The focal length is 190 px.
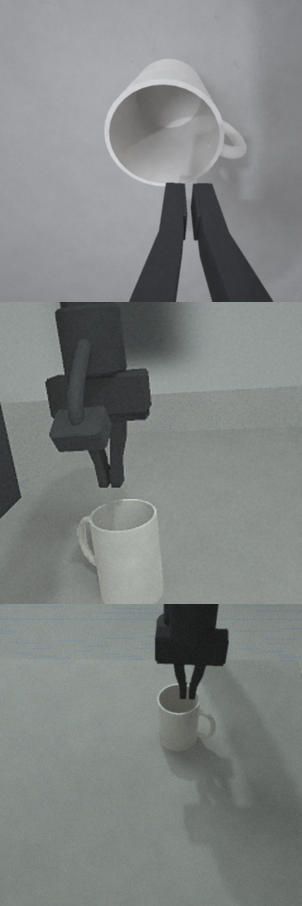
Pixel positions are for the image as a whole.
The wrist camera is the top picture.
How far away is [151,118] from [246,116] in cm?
11.2

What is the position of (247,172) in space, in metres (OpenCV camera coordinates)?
(0.135, 0.029, 0.256)

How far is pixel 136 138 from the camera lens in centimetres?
18.1

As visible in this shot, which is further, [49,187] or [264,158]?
[49,187]

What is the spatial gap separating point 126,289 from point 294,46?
0.560 m

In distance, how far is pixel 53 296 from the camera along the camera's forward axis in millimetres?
521

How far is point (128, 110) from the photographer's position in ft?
0.585

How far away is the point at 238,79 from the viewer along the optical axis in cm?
19.6

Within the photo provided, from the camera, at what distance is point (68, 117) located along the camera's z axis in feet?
0.799

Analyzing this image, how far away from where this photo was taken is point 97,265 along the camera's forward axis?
0.421m

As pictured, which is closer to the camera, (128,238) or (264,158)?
(264,158)

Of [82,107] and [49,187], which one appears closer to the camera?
[82,107]

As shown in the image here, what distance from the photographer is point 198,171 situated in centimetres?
13.8

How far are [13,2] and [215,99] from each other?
0.216 meters

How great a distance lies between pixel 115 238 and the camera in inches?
14.31

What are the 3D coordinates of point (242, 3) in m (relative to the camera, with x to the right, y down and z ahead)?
(0.082, -0.132, 0.164)

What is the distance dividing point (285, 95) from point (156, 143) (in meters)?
0.153
